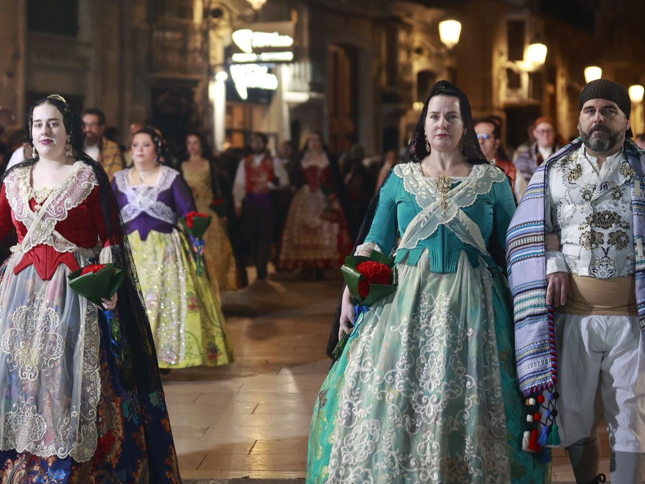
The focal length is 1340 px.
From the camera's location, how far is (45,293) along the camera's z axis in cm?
564

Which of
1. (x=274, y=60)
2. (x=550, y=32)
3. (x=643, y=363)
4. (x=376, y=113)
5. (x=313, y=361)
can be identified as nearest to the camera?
(x=643, y=363)

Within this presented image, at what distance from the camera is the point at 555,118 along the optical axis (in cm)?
3882

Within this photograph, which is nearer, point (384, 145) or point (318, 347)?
point (318, 347)

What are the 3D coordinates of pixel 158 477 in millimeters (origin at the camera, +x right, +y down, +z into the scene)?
(-710, 1021, 5768)

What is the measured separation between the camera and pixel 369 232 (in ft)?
18.0

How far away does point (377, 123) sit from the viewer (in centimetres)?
2938

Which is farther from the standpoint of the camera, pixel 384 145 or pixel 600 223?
pixel 384 145

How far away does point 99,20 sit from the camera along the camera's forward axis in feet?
66.9

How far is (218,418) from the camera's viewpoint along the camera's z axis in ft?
25.5

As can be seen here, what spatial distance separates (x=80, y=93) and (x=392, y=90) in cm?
1107

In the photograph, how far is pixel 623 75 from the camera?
44.6m

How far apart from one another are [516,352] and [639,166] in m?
0.83

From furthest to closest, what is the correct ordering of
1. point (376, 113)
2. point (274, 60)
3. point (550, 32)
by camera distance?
point (550, 32), point (376, 113), point (274, 60)

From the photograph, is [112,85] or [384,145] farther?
[384,145]

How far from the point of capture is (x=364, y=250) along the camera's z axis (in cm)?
529

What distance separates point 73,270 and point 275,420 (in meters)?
2.41

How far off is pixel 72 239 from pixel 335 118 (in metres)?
22.8

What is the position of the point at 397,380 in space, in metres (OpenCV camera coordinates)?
(0.28, 0.52, 4.97)

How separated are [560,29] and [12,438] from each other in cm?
3395

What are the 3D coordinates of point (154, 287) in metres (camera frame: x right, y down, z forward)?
(-1.18, 0.32, 9.36)

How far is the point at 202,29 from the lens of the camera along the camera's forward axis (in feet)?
74.9

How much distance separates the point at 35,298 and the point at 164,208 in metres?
3.68
